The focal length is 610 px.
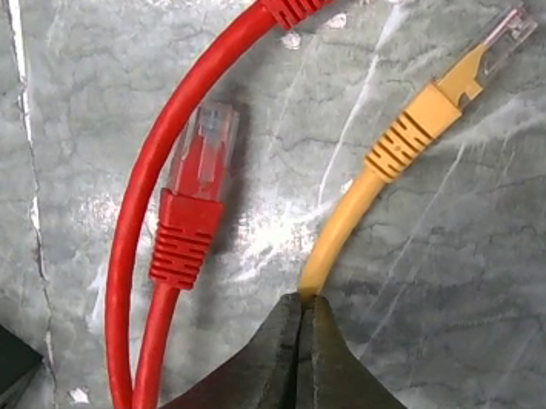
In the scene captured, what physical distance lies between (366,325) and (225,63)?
0.072 metres

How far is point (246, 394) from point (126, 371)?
0.087m

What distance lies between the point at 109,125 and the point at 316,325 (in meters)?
0.075

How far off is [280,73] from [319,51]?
10 millimetres

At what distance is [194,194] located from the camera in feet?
0.466

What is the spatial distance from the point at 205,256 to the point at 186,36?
54 millimetres

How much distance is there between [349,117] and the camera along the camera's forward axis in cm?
13.8

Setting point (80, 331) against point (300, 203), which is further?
point (80, 331)

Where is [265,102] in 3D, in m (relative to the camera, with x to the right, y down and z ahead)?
(-0.002, -0.024, 0.142)

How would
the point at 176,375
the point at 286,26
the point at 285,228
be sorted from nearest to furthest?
the point at 286,26 < the point at 285,228 < the point at 176,375

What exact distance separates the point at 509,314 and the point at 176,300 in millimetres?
83

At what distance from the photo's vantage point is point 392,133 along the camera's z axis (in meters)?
0.128

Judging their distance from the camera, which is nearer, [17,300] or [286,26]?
[286,26]

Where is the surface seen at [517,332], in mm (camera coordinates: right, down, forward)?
(59, 31, 140)

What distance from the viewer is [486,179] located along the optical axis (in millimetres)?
133

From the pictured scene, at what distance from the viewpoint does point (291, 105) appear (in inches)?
5.54

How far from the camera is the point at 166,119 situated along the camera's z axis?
0.136 meters

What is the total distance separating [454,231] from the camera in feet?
0.453

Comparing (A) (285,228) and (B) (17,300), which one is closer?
(A) (285,228)

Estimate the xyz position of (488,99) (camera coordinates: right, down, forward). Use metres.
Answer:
(0.046, -0.023, 0.128)

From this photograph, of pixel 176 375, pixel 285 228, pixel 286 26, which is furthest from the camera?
pixel 176 375

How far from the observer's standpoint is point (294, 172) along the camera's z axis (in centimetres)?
14.5

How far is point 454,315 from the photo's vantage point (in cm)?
14.4
